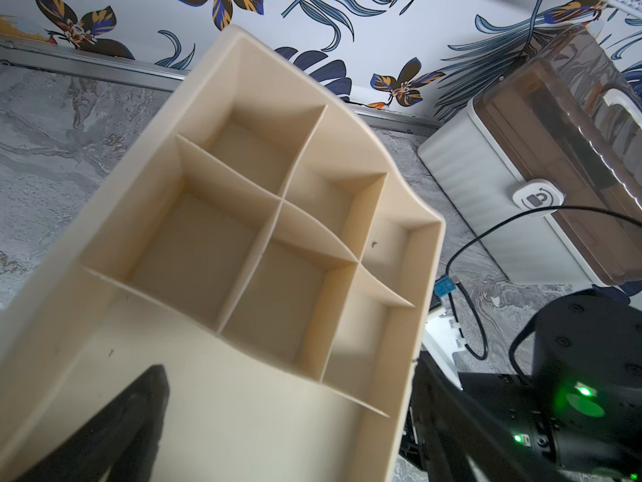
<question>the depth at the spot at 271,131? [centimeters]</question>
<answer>15.6</answer>
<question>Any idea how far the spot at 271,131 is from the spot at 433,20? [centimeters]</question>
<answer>38.3</answer>
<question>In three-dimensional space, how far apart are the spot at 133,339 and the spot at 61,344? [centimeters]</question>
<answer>2.8</answer>
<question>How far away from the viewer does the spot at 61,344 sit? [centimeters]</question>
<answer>9.3</answer>
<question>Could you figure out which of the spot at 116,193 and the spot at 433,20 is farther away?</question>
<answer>spot at 433,20</answer>
